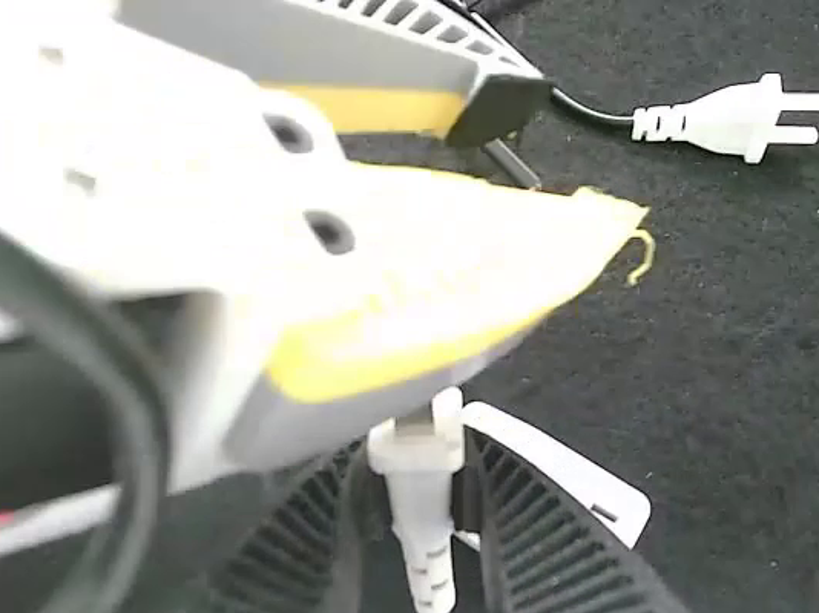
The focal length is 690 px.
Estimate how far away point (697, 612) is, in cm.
16.9
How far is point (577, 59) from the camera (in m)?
0.21
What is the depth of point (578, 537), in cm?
9.9
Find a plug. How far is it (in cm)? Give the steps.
Position in the image: (730, 121)
Edges: (725, 88), (744, 159)
Size in the image = sqrt((744 - 725)**2 + (159 - 88)**2) = 73 px
True size ~ 2.1 cm
Depth = focal length * true size / size in the image = 690 * 2.1 / 73 = 19.8 cm
